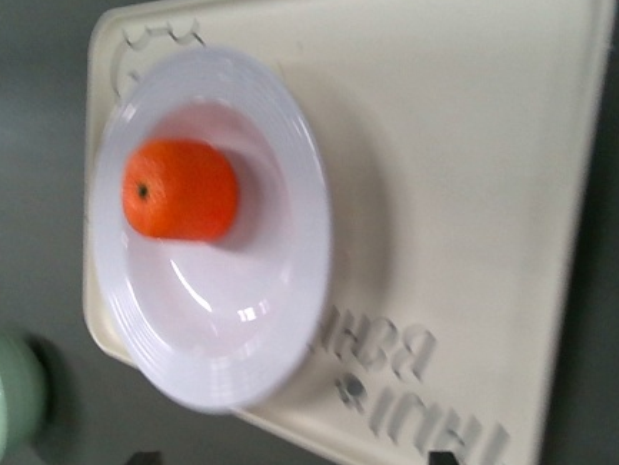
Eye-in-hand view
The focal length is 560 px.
I need the width of the orange. Give it in mm. Format: JSON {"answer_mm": 69}
What's the camera depth reading for the tray near [445, 73]? Give it in mm. Format: JSON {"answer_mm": 269}
depth of the orange
Give it in mm. Format: JSON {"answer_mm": 315}
